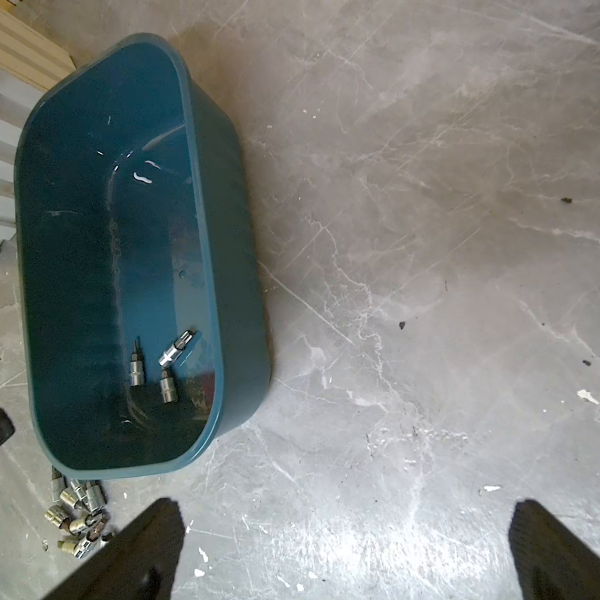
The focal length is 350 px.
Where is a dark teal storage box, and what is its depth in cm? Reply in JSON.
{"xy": [135, 230], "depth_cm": 30.0}
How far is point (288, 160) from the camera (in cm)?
25.4
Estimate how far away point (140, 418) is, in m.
0.283
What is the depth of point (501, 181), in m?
0.202
